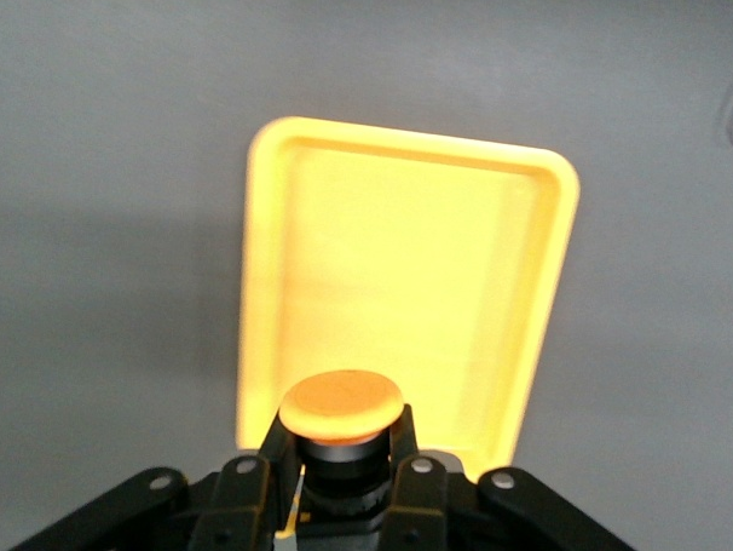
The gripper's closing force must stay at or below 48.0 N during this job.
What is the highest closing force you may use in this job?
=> The highest closing force I may use is 48.0 N.
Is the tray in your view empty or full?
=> It looks empty.
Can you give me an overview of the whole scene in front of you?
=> A bright yellow tray with rounded corners and a raised rim lies on a plain grey surface. At the bottom of the view, black gripper fingers are closed around a black piece topped with a round orange-yellow cap. Soft shadows fall across the grey surface on the left.
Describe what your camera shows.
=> A black gripper holds a black object with a rounded orange-yellow cap in front of a yellow tray on a grey surface.
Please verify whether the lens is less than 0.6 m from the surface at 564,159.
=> Yep.
